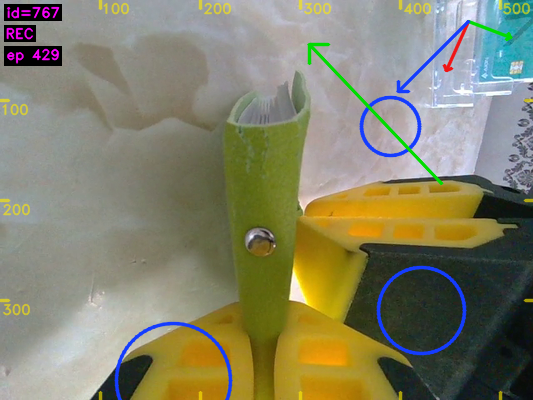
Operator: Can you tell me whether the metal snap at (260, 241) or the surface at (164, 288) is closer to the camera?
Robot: the metal snap at (260, 241)
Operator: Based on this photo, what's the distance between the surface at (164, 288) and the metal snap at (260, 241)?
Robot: approximately 6.4 cm
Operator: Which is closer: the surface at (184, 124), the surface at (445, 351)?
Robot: the surface at (445, 351)
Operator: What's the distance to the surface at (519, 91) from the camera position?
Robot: approximately 54.7 cm
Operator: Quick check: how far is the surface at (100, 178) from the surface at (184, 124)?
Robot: approximately 3.1 cm
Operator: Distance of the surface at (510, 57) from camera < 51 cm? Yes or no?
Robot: yes
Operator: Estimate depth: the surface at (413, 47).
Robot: approximately 22.8 cm
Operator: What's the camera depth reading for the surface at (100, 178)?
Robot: approximately 8.7 cm
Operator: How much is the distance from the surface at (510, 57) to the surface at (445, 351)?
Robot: approximately 29.4 cm
